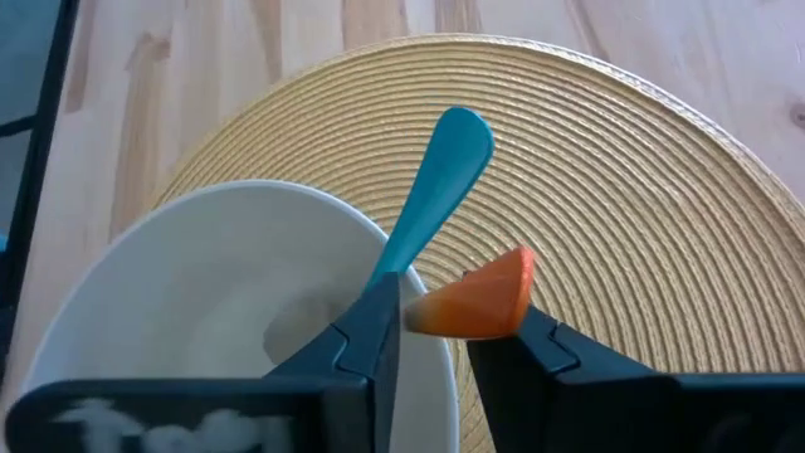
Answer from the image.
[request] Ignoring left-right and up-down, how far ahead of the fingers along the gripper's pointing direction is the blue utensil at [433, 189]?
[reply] 17 mm
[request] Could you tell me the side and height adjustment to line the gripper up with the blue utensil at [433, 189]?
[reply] left: 1 mm; up: 24 mm
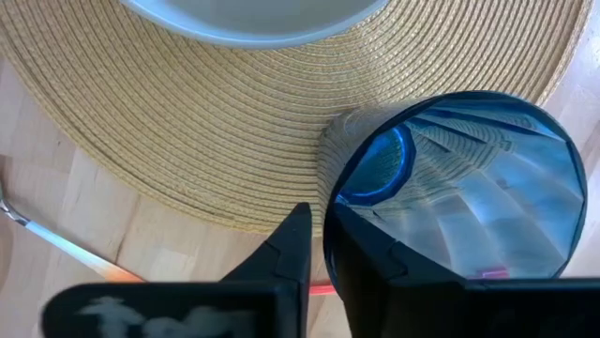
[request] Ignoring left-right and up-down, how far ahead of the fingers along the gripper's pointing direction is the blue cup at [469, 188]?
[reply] 32 mm
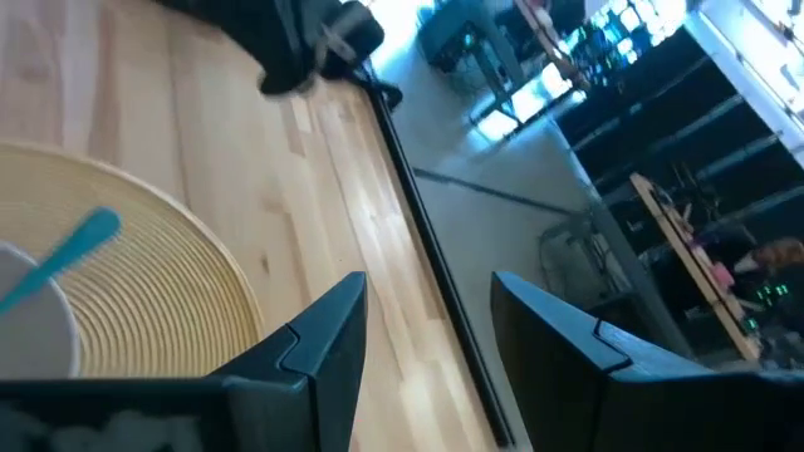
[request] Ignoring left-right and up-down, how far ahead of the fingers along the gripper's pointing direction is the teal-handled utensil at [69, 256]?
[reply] 132 mm
